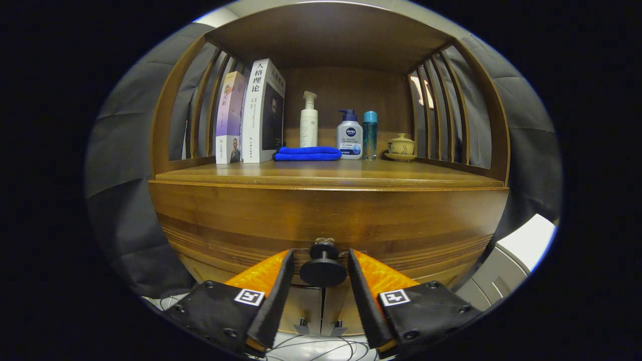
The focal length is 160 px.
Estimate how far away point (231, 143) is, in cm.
28.1
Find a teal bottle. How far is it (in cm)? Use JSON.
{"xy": [370, 133], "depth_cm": 37.4}
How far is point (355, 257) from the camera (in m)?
0.126
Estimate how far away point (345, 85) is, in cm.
42.0
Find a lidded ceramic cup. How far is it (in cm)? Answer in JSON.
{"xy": [401, 146], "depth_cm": 36.8}
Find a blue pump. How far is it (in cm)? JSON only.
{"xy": [350, 136], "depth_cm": 35.7}
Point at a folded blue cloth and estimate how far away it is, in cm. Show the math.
Pixel: (307, 153)
Edge pixels: (275, 153), (341, 153)
Span in pixels = 341 - 275 = 66 px
True span ≈ 13.4 cm
Depth = focal length × true span / span in pixels = 160 × 13.4 / 66 = 32.5 cm
